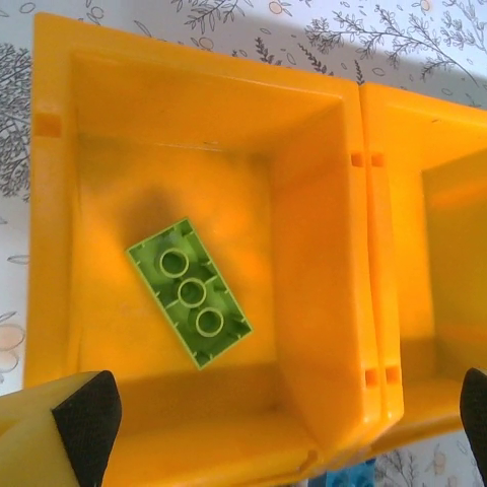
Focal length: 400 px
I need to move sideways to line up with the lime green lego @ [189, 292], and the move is 1.8 in to the left.
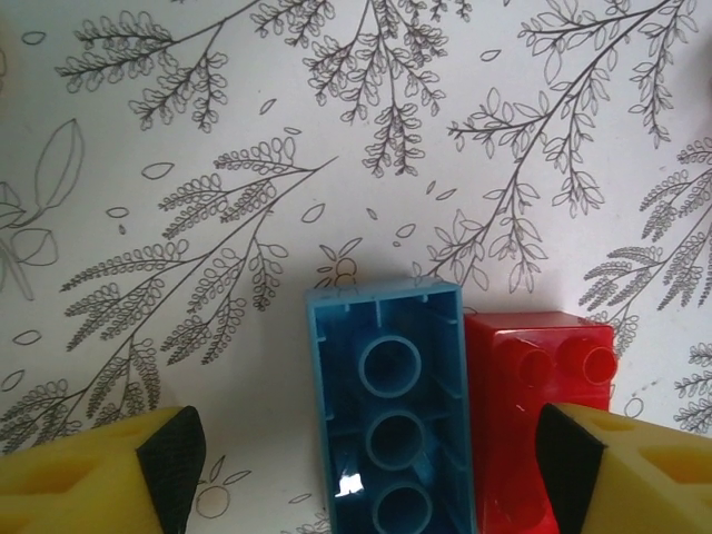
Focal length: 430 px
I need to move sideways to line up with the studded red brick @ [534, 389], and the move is 1.5 in to the right.
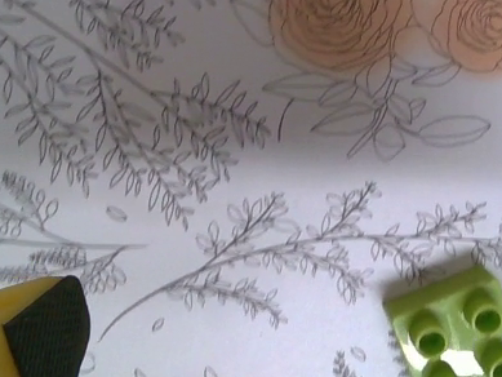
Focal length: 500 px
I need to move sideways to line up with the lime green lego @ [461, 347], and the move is 1.8 in to the right.
